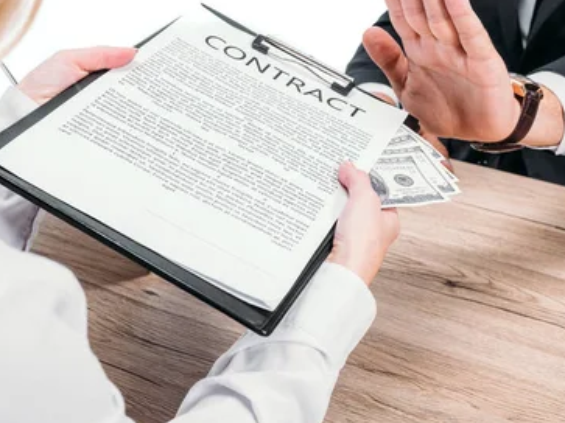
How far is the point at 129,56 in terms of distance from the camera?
0.75 m

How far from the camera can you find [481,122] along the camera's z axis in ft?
3.02

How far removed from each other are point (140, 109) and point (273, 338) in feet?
0.87

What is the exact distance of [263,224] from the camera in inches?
24.1

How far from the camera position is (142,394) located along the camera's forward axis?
2.15 ft

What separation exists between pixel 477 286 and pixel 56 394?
0.56 metres

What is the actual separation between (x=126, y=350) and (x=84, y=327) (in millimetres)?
318

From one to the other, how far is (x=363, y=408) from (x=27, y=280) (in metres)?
0.41

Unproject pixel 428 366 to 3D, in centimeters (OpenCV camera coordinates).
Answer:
(14, 15, 69)

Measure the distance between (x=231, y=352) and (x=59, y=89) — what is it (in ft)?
1.20

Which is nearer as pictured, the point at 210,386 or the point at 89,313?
the point at 210,386

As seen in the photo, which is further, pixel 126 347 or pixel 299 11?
pixel 299 11

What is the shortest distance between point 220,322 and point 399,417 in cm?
21

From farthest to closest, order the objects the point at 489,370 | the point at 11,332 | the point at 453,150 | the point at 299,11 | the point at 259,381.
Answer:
the point at 299,11 → the point at 453,150 → the point at 489,370 → the point at 259,381 → the point at 11,332

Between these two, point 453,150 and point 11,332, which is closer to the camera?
point 11,332

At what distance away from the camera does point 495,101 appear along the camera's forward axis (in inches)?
35.1

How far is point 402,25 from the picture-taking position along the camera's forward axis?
2.90ft

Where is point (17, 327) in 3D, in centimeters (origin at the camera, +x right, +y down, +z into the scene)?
(-12, 5, 32)

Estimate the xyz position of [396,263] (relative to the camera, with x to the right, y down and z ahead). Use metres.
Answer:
(0.13, 0.06, 0.82)

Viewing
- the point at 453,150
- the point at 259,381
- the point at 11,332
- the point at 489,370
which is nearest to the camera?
the point at 11,332

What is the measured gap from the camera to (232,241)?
0.59 metres

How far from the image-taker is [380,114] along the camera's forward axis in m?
0.79

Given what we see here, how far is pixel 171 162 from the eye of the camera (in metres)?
0.64
